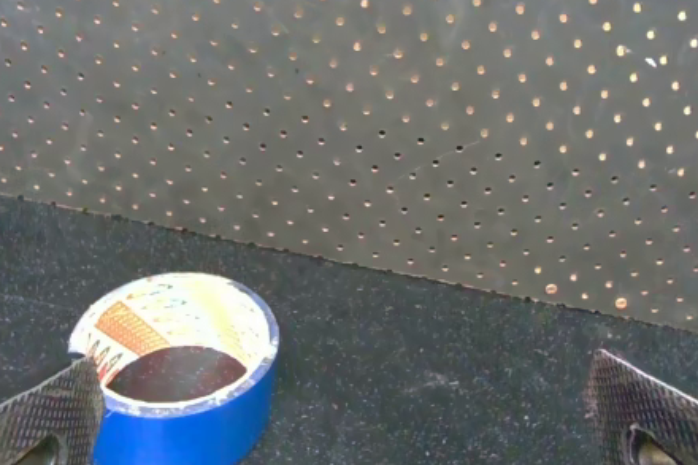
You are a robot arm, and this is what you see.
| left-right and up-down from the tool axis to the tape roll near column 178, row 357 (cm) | left by 9.5, down by 13.9 |
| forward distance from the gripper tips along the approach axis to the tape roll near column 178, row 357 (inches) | 5.4 |
